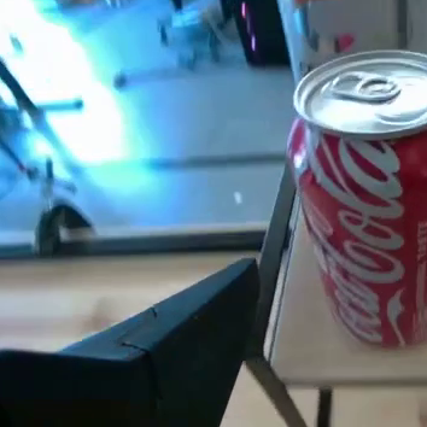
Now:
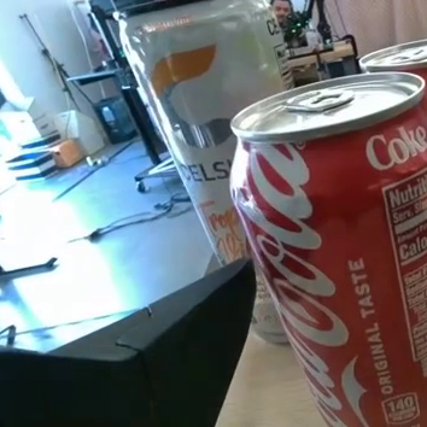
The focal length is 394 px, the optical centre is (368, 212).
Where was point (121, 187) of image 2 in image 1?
[143, 34]
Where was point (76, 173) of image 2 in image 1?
[96, 12]
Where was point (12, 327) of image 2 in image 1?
[50, 162]
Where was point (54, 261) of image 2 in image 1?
[81, 102]
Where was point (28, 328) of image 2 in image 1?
[63, 164]
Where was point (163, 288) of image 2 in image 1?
[187, 146]
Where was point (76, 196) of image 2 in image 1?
[98, 38]
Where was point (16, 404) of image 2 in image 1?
on the gripper
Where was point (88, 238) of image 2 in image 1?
[114, 84]
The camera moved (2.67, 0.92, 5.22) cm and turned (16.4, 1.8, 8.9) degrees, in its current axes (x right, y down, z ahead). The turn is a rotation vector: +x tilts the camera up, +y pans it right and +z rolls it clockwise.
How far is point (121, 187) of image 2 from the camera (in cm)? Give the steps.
In image 1: (143, 34)
Lens distortion: small
With the camera's turn undone = (143, 34) rotated by (-16.4, -1.8, -8.9) degrees = (128, 190)
Shift in x = 128 - 121 = 7 px, too small to triangulate
Depth by eye: about 361.5 cm
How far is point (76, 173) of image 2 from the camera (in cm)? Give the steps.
In image 1: (96, 12)
Lens distortion: small
With the camera's turn undone = (96, 12) rotated by (-16.4, -1.8, -8.9) degrees = (83, 177)
Shift in x = 83 - 76 = 7 px, too small to triangulate
Depth by eye: about 422.5 cm
